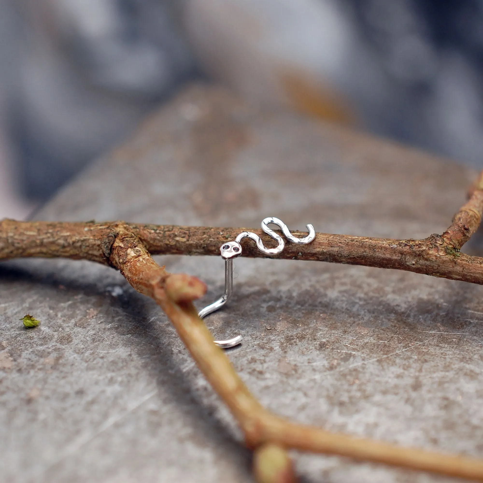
Input: How far away does the silver jewelry sit from the point where this was shot? (Unit: centimetres)
Output: about 8.8 cm
